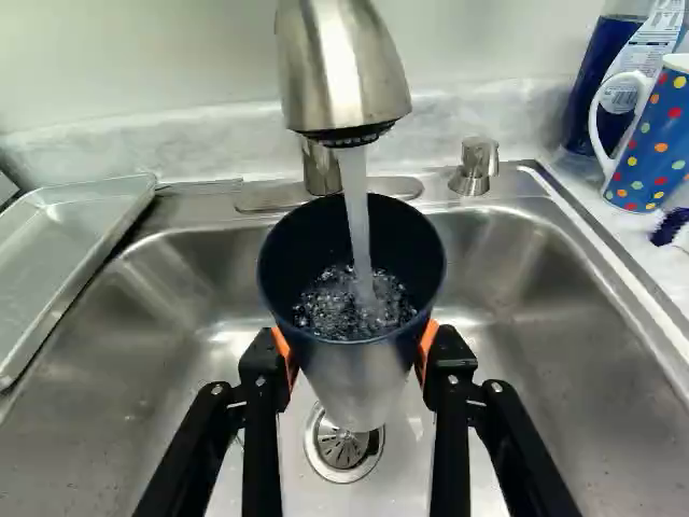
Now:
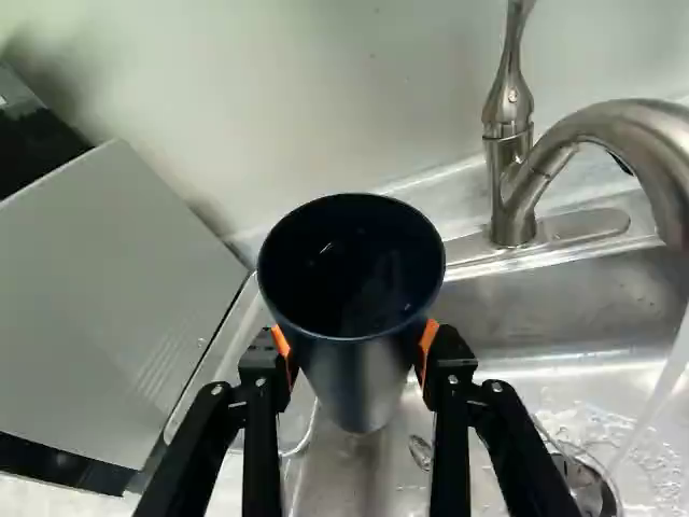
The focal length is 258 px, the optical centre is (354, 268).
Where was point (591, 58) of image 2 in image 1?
[414, 17]
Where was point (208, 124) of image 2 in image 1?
out of view
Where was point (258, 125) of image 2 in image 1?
out of view
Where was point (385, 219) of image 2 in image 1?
moved
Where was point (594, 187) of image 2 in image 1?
[412, 160]
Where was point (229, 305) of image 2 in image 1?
out of view
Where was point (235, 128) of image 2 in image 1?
out of view
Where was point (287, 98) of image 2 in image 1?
out of view
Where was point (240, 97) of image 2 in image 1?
out of view
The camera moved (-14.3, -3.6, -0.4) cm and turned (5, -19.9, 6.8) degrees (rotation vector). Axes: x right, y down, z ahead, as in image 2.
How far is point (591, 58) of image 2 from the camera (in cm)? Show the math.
In image 1: (414, 17)
Lens distortion: too large to triangulate
Depth by eye: about 29.6 cm
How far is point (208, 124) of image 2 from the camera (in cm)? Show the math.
In image 1: out of view, so can't triangulate
Depth by eye: about 40.4 cm
